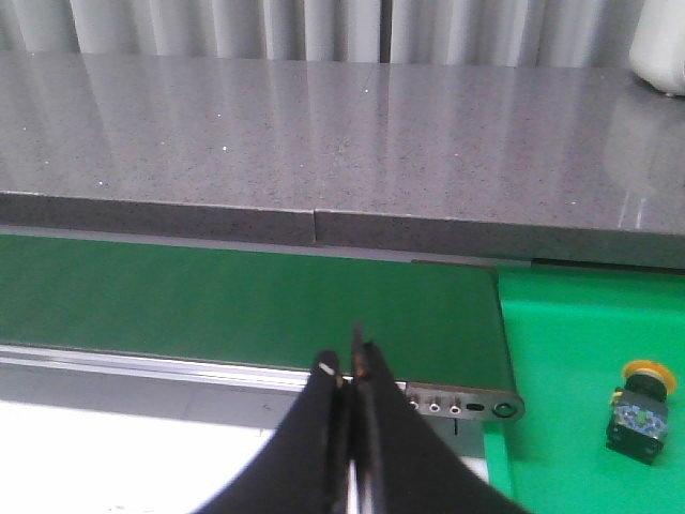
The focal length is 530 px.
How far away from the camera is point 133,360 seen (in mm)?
399

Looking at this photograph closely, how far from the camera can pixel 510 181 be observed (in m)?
0.594

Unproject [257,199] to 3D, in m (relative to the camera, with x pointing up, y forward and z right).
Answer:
(0.048, 0.560, -0.087)

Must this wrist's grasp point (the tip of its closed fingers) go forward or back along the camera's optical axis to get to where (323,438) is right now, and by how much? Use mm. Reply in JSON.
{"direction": "back", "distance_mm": 38}

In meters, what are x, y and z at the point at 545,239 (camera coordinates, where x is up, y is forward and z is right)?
(0.005, 0.517, 0.201)

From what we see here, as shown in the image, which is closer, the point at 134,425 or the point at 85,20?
the point at 134,425

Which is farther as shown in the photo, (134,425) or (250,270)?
(250,270)

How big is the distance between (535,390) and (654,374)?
0.300 ft

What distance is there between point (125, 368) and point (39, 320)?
91 mm

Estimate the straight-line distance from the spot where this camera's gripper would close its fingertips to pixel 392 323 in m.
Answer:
0.314

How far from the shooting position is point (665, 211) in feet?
1.737

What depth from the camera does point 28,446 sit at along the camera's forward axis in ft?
1.359

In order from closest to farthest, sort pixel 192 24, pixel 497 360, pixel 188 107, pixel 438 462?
pixel 438 462, pixel 497 360, pixel 188 107, pixel 192 24

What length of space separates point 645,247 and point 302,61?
0.798 meters

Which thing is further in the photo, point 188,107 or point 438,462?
point 188,107

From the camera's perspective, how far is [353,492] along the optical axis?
0.478 feet

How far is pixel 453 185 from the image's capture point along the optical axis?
58.7 centimetres

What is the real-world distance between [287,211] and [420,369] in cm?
22.9

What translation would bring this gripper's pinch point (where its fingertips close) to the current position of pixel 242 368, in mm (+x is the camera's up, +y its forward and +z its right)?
(-59, 272, -74)

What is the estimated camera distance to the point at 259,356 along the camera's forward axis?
1.303ft

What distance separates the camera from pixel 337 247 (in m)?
0.560

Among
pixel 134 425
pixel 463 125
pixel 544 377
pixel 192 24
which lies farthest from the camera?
pixel 192 24

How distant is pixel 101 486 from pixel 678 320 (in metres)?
0.539

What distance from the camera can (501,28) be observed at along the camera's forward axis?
1052mm

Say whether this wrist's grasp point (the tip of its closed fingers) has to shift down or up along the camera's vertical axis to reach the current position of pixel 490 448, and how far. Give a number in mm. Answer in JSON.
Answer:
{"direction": "down", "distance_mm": 113}

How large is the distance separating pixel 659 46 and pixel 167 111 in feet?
2.526

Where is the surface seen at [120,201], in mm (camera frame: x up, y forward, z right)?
(45, 562, -232)
